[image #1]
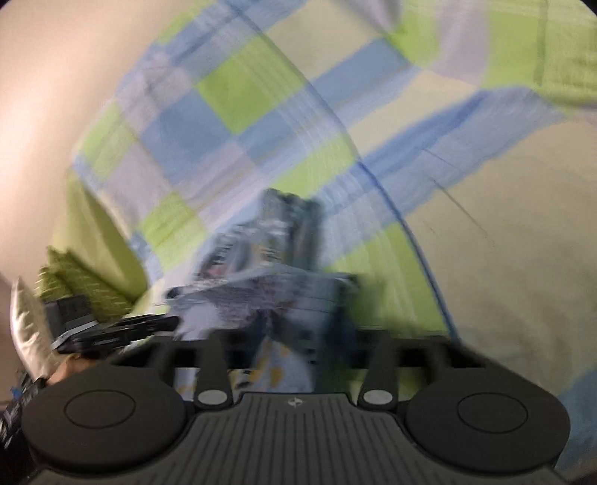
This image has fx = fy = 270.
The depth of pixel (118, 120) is 19.4 inches.
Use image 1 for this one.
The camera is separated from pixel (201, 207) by 22.3 inches.
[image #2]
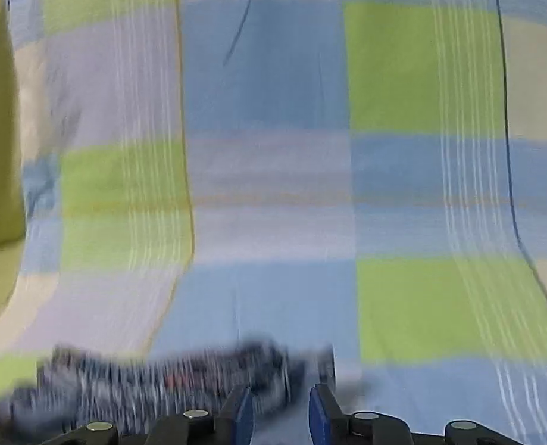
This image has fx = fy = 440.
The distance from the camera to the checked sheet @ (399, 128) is 17.0 inches.
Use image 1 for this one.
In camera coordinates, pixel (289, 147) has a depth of 19.5 inches.
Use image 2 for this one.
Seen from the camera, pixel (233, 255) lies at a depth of 16.2 inches.
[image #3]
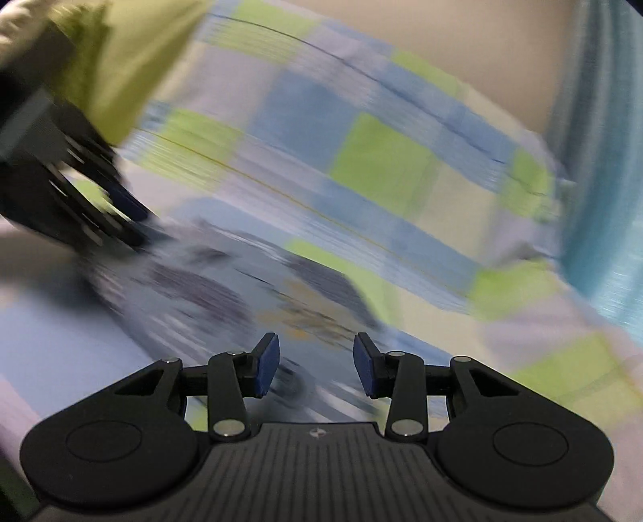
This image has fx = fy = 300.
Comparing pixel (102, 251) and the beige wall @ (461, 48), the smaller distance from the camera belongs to pixel (102, 251).
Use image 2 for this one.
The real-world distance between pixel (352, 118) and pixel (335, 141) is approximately 1.2 inches.
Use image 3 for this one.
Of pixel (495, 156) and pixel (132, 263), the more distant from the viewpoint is pixel (495, 156).
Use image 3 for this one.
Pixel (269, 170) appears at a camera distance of 20.4 inches.
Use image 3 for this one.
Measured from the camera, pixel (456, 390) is 2.9 inches away.
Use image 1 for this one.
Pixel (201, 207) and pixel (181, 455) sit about 22.6 inches from each other.
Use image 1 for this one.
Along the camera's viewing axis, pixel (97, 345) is 10.0 inches out.
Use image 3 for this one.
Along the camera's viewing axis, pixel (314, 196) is 21.0 inches out.
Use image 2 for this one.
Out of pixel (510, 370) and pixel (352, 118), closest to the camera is pixel (510, 370).
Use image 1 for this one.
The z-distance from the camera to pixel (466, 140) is 6.8 inches.
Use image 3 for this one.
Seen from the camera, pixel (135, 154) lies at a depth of 19.0 inches.
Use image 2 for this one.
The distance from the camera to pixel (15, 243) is 24.4 inches.
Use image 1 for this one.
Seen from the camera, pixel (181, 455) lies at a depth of 1.4 inches.
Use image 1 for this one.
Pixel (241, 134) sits 19.9 inches from the camera.
